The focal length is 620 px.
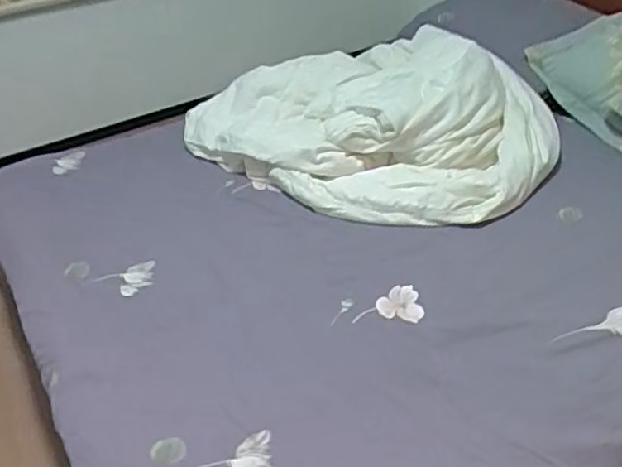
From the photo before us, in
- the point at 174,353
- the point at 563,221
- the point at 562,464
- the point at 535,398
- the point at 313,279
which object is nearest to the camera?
the point at 562,464

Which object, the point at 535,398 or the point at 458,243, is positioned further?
the point at 458,243

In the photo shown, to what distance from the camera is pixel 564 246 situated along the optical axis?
160.2 cm

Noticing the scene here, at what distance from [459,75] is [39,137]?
1.729 m

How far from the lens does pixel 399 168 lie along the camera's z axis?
5.504ft

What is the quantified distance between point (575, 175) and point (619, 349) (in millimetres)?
623

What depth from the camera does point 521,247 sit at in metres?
1.586

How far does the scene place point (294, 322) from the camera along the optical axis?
1.389 meters

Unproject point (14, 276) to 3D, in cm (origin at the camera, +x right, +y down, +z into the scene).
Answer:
(-75.1, 11.0, 156.8)

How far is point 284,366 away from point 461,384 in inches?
14.18

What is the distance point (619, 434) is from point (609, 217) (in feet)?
2.316

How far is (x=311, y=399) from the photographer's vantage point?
1213 mm

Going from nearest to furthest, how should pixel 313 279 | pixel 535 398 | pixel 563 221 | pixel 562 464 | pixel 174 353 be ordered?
pixel 562 464, pixel 535 398, pixel 174 353, pixel 313 279, pixel 563 221

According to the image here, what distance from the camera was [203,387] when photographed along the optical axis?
4.116 feet

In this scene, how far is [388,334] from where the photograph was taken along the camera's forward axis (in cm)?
133.3

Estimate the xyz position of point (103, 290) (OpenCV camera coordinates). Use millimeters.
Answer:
(-491, 134, 1467)

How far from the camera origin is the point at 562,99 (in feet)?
6.356

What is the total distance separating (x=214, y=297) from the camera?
57.66 inches

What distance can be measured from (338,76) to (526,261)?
0.764 metres

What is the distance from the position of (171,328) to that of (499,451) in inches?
28.70

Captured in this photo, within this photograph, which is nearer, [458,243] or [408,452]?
[408,452]

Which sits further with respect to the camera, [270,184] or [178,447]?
[270,184]

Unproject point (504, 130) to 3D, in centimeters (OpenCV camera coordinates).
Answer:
(54.5, -29.0, 174.0)
